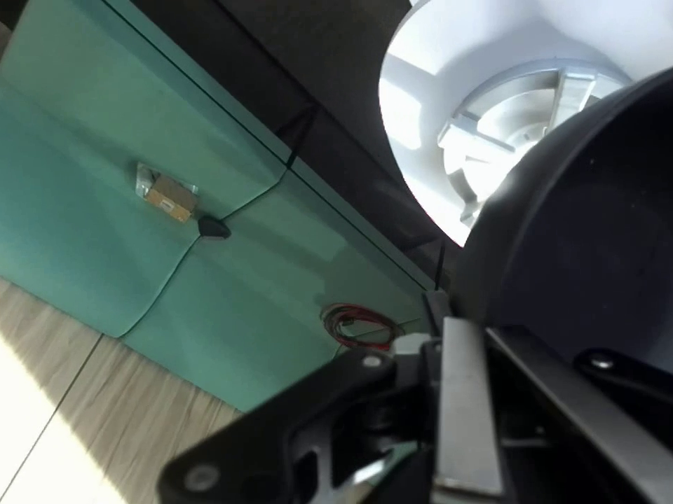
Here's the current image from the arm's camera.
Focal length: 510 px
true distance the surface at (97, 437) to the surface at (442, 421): 187.1 cm.
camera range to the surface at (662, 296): 20.6 cm.
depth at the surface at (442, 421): 9.0 cm.
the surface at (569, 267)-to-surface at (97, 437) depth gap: 149.4 cm.
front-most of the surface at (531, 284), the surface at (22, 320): The surface at (531, 284).
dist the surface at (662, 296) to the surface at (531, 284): 6.5 cm.
